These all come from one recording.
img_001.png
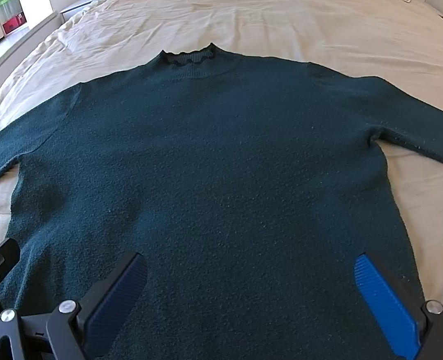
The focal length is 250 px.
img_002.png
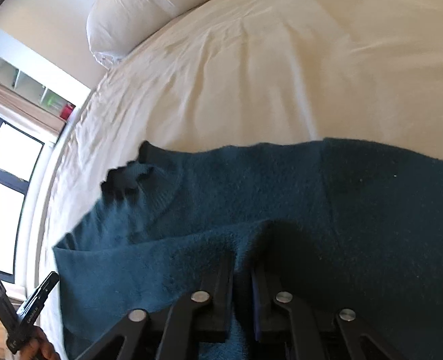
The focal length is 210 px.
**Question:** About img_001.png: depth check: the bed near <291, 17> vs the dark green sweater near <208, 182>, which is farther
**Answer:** The bed.

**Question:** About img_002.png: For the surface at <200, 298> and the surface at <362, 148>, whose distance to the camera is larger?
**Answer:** The surface at <362, 148>.

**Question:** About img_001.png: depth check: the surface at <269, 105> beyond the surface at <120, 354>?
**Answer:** Yes.

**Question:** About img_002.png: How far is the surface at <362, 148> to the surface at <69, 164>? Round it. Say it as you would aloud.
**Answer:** Seventy-one centimetres.

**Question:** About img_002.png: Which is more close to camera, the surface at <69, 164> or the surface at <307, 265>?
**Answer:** The surface at <307, 265>.

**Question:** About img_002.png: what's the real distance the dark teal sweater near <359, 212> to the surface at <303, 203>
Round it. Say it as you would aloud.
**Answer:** Three centimetres.

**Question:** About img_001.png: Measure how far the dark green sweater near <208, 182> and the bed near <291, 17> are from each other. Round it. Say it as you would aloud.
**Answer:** Fifty-four centimetres.

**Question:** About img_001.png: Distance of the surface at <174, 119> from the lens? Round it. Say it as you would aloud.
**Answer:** Thirty-one centimetres.

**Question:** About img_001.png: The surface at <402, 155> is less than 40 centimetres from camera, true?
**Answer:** Yes.

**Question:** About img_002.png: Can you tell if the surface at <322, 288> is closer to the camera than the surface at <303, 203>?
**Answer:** Yes.

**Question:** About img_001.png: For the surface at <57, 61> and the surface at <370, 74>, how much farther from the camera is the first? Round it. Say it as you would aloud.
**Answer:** Fourteen centimetres.

